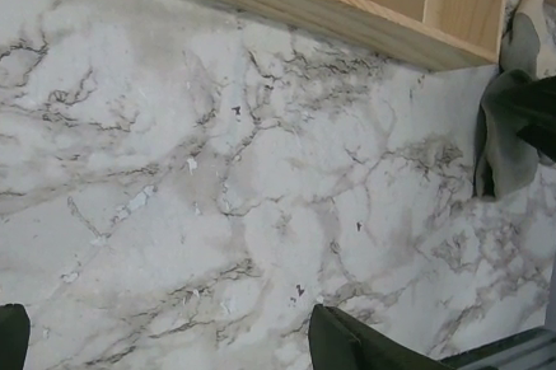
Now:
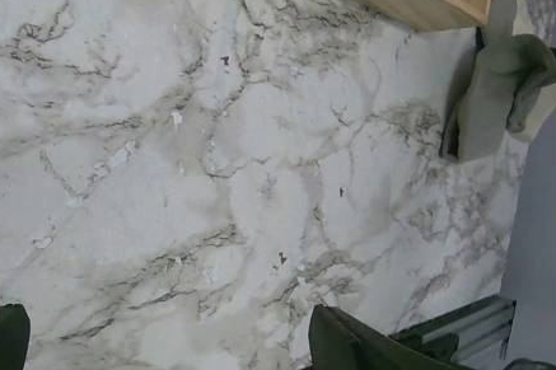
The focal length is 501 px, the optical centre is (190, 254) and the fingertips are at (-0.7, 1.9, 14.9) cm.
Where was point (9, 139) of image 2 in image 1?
[41, 188]
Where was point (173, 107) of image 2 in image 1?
[188, 154]
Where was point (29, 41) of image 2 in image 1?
[58, 104]
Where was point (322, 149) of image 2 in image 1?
[337, 186]
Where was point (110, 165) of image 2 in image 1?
[130, 208]
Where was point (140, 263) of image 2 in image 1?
[159, 296]
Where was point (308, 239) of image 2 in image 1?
[326, 272]
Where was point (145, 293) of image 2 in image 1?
[165, 322]
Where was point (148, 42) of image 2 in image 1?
[163, 99]
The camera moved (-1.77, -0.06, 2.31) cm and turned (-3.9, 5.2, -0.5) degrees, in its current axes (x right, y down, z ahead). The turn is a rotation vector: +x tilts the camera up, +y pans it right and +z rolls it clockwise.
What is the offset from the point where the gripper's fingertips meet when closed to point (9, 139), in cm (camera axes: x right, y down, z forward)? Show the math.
Match in image 1: (41, 188)
Lens distortion: small
With the camera's turn undone = (41, 188) rotated by (3.9, -5.2, 0.5) degrees = (-11, 149)
Parallax in x = -11 - 9 = -20 px
Pixels from centre = -11 - 190 = -201 px
Depth = (focal length * move right - pixels from centre * move ahead) / parallax = (501 * (-1.77) - (-201) * 2.31) / (-20) = (-886.77 - (-464.31)) / (-20) = -422.46 / (-20) = 21.1 cm
Right of the camera = (x - centre x) * depth / focal length = (9 - 190) * 21.1 / 501 = -7.6 cm
Down from the camera = (y - centre y) * depth / focal length = (139 - 254) * 21.1 / 501 = -4.8 cm
Offset = (right, down, depth) - fingertips = (-7.6, -4.8, 21.1) - (-0.7, 1.9, 14.9) = (-6.9, -6.7, 6.2) cm
Would closing now pinch that exact spot? no
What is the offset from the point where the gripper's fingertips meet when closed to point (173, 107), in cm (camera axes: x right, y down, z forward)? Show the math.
Match in image 1: (188, 154)
Lens distortion: small
With the camera's turn undone = (188, 154) rotated by (3.9, -5.2, 0.5) degrees = (143, 117)
Parallax in x = 143 - 173 = -30 px
Pixels from centre = 143 - 190 = -47 px
Depth = (focal length * move right - pixels from centre * move ahead) / parallax = (501 * (-1.77) - (-47) * 2.31) / (-30) = (-886.77 - (-108.57)) / (-30) = -778.2 / (-30) = 25.9 cm
Right of the camera = (x - centre x) * depth / focal length = (173 - 190) * 25.9 / 501 = -0.9 cm
Down from the camera = (y - centre y) * depth / focal length = (107 - 254) * 25.9 / 501 = -7.6 cm
Offset = (right, down, depth) - fingertips = (-0.9, -7.6, 25.9) - (-0.7, 1.9, 14.9) = (-0.2, -9.5, 11.0) cm
Would closing now pinch that exact spot? no
